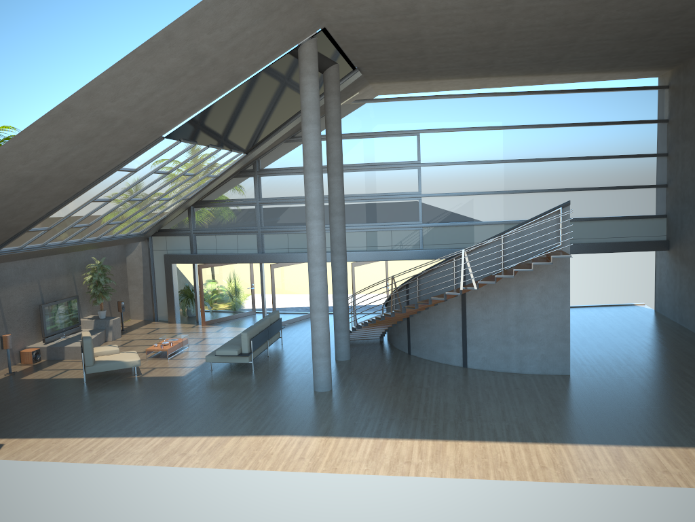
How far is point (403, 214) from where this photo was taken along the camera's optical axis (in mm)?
17886

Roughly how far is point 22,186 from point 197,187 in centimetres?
713

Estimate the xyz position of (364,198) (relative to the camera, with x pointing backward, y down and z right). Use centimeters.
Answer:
(-1791, -185, 52)

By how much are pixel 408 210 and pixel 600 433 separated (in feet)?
31.5

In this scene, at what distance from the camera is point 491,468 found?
8.49 metres

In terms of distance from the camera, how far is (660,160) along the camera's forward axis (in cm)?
1758

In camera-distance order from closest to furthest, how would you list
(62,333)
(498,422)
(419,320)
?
1. (498,422)
2. (419,320)
3. (62,333)

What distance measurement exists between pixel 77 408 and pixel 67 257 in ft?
23.1

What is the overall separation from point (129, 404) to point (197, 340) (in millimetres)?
5310

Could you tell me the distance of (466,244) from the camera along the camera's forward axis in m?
17.9

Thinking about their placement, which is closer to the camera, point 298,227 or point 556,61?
point 556,61

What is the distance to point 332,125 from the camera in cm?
1388

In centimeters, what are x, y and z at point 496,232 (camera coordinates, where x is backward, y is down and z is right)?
(-1779, -85, 440)

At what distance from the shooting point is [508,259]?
41.6 ft

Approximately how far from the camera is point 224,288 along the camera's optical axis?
19839 millimetres

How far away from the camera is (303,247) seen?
60.6 feet

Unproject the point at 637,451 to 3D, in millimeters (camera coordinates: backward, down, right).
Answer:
(-8846, 2798, 4264)

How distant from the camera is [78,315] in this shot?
17.2 metres

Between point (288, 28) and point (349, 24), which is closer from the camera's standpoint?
point (288, 28)

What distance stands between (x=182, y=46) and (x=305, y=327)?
35.5 feet

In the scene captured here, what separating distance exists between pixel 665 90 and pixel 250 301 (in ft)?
47.6

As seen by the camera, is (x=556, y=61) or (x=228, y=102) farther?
(x=556, y=61)

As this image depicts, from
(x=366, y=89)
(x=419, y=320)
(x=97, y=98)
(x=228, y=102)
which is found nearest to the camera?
(x=97, y=98)
